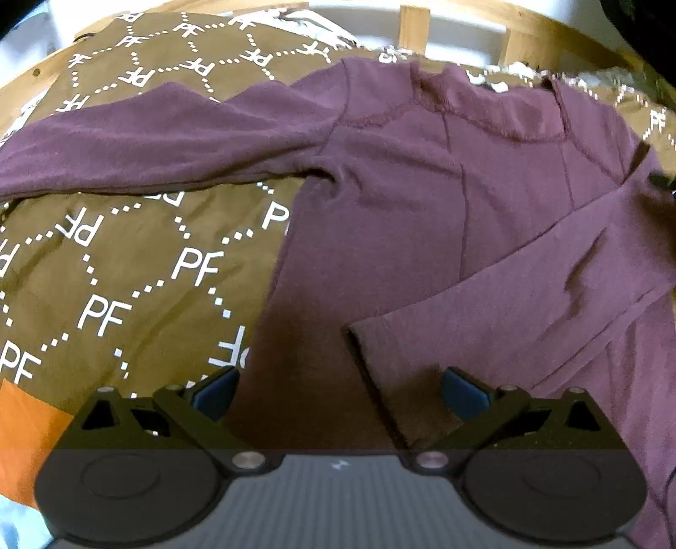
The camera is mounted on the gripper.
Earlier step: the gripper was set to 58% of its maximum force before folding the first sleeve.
Prompt: From the camera's point of view, which is nearer: the brown bedspread at [106, 275] or point [430, 148]?
Response: The brown bedspread at [106, 275]

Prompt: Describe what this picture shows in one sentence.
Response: A black gripper with two blue-padded fingers is above a purplish long-sleeved garment spread out on a brown patterned cloth, with a wooden frame behind it.

Prompt: Is the maroon long-sleeved shirt at [402, 202] in front of point [351, 60], as seen from the camera?
Response: Yes

Prompt: Estimate depth: point [446, 382].
Response: 13.2 centimetres

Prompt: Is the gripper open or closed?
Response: Open

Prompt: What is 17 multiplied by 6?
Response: 102

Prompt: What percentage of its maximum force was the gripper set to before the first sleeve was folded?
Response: 58%

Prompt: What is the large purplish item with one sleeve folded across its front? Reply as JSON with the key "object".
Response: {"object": "long-sleeved shirt"}

